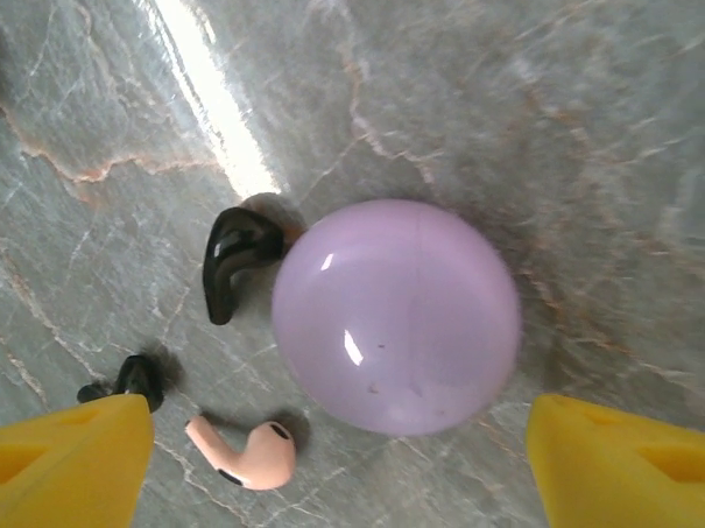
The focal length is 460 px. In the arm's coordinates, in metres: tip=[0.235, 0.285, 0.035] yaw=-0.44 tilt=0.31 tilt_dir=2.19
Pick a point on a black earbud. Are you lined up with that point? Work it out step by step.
Black earbud: pixel (233, 262)
Spot straight below the gripper: (360, 364)
Error right in the picture ≈ -0.025 m
Error up in the picture ≈ 0.028 m
Picture right, in the arm's axes = (cos(yaw), sin(yaw)) = (cos(-0.44), sin(-0.44)) = (0.905, -0.426)
Picture up, in the arm's axes = (-sin(yaw), cos(yaw)) = (0.426, 0.905)
Move = error right × picture right + error up × picture up = -0.025 × (0.905, -0.426) + 0.028 × (0.426, 0.905) = (-0.011, 0.036) m
New position = tip + move = (0.235, 0.285) + (-0.011, 0.036) = (0.224, 0.321) m
Length of the move = √((-0.011)² + 0.036²) = 0.038 m
Lined up (within 0.02 m)? 0.038 ≥ 0.02, so no
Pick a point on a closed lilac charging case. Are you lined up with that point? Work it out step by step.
Closed lilac charging case: pixel (396, 315)
Spot straight below the gripper: (360, 364)
Error right in the picture ≈ 0.011 m
Error up in the picture ≈ 0.024 m
Picture right, in the arm's axes = (cos(yaw), sin(yaw)) = (cos(-0.44), sin(-0.44)) = (0.905, -0.426)
Picture up, in the arm's axes = (-sin(yaw), cos(yaw)) = (0.426, 0.905)
Move = error right × picture right + error up × picture up = 0.011 × (0.905, -0.426) + 0.024 × (0.426, 0.905) = (0.020, 0.017) m
New position = tip + move = (0.235, 0.285) + (0.020, 0.017) = (0.255, 0.302) m
Length of the move = √(0.020² + 0.017²) = 0.026 m
Lined up (within 0.02 m)? 0.026 ≥ 0.02, so no
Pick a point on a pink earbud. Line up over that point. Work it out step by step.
Pink earbud: pixel (251, 452)
Spot straight below the gripper: (360, 364)
Error right in the picture ≈ -0.027 m
Error up in the picture ≈ -0.026 m
Picture right, in the arm's axes = (cos(yaw), sin(yaw)) = (cos(-0.44), sin(-0.44)) = (0.905, -0.426)
Picture up, in the arm's axes = (-sin(yaw), cos(yaw)) = (0.426, 0.905)
Move = error right × picture right + error up × picture up = -0.027 × (0.905, -0.426) + (-0.026) × (0.426, 0.905) = (-0.036, -0.012) m
New position = tip + move = (0.235, 0.285) + (-0.036, -0.012) = (0.199, 0.273) m
Length of the move = √((-0.036)² + (-0.012)²) = 0.038 m
Lined up to begin with (within 0.02 m)? 0.038 ≥ 0.02, so no
